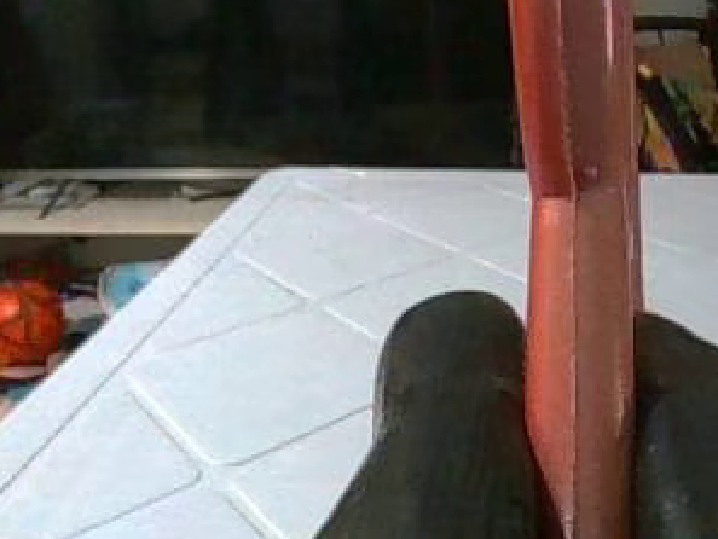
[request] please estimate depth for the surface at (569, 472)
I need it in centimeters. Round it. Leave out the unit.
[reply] 7
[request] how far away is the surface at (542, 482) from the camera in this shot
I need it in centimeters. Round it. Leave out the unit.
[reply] 7
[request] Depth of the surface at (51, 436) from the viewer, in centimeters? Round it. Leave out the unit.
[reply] 42
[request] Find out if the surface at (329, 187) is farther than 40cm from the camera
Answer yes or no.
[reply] yes
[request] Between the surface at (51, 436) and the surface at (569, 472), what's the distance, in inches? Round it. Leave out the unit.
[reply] 15
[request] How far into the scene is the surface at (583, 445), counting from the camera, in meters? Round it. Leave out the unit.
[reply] 0.07
